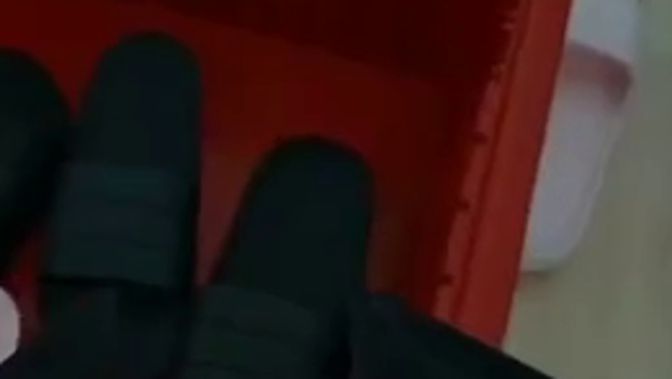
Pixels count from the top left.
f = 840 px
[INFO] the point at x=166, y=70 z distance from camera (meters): 0.530
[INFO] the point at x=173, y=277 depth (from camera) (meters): 0.450
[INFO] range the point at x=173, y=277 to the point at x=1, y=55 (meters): 0.214
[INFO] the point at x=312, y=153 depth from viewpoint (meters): 0.529
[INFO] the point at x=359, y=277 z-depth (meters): 0.490
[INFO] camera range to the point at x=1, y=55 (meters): 0.536
